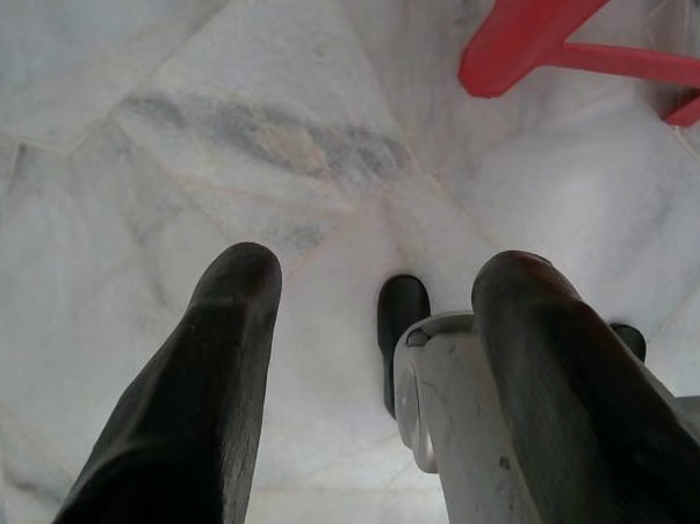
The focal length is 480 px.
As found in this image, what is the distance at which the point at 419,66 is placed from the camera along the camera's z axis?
0.63 m

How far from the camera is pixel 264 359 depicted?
9.2 centimetres

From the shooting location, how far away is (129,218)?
24.65 inches

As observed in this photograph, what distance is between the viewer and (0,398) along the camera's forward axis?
2.087 feet

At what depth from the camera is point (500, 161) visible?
63.6 cm

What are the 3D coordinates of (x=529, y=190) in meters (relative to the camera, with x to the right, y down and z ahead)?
(0.245, -0.098, 0.639)

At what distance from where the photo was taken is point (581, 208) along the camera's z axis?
64.2cm

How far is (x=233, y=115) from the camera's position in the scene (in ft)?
2.04

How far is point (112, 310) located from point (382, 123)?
0.45 meters

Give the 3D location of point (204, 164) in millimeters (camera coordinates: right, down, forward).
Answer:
(-196, -132, 624)

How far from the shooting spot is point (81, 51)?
2.023 feet

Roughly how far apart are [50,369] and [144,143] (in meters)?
0.34

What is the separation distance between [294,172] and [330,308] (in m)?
0.19

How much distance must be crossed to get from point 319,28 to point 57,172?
1.326 feet

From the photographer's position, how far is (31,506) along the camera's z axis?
2.108 feet

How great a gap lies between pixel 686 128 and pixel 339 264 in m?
0.52

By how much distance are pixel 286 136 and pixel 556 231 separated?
1.282 ft

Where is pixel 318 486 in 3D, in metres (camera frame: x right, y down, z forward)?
(-0.044, 0.308, 0.645)
